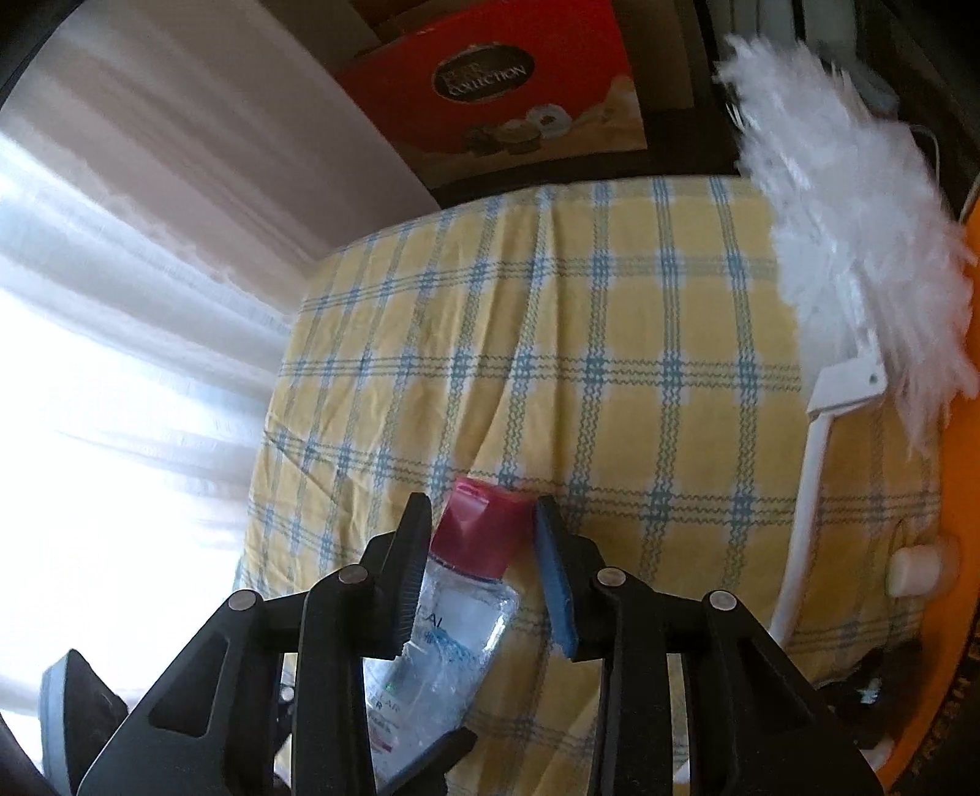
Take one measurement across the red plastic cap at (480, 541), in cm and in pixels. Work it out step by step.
Real span ≈ 2.9 cm
Edge pixels: (470, 576), (497, 485)
Span in pixels = √((497 - 470)² + (576 - 485)²) = 95 px
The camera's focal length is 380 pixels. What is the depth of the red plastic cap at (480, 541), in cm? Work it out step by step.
Depth = focal length × real span / span in pixels = 380 × 2.9 / 95 = 11.6 cm
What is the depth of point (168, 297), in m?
0.213
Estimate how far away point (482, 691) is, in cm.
11.3
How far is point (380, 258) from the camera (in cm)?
20.8
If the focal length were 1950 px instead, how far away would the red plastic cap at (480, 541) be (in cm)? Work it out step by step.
Depth = focal length × real span / span in pixels = 1950 × 2.9 / 95 = 59.5 cm
